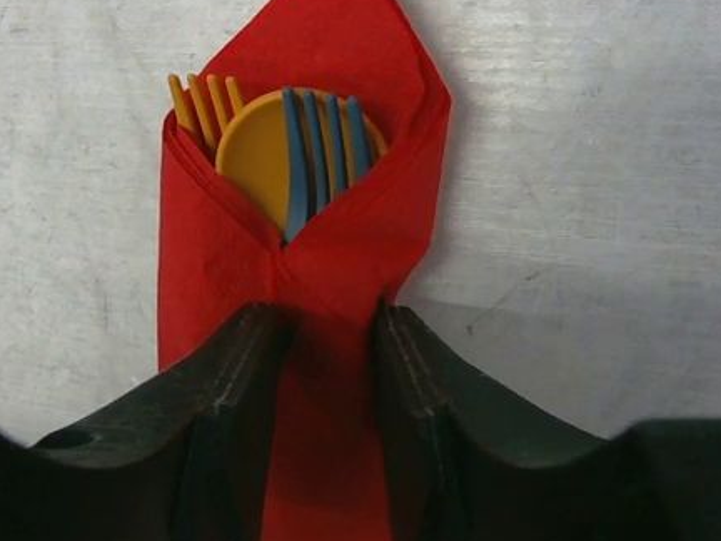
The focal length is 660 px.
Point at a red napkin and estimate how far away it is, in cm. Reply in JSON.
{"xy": [336, 32], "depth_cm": 14.8}
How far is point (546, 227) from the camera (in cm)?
14.2
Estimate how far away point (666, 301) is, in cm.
13.5
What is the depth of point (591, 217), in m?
0.14
